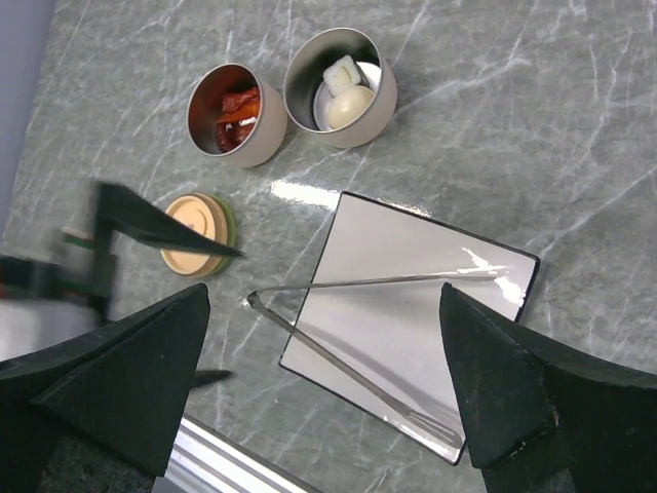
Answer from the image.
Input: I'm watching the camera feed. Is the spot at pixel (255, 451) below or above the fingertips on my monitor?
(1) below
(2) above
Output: (1) below
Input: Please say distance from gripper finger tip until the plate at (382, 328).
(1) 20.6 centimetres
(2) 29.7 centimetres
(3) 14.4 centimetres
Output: (2) 29.7 centimetres
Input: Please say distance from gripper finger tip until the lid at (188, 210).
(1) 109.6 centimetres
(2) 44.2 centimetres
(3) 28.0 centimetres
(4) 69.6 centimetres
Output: (2) 44.2 centimetres
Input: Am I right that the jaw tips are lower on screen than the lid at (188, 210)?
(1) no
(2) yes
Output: (2) yes
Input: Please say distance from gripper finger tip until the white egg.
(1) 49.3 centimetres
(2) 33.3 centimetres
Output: (2) 33.3 centimetres
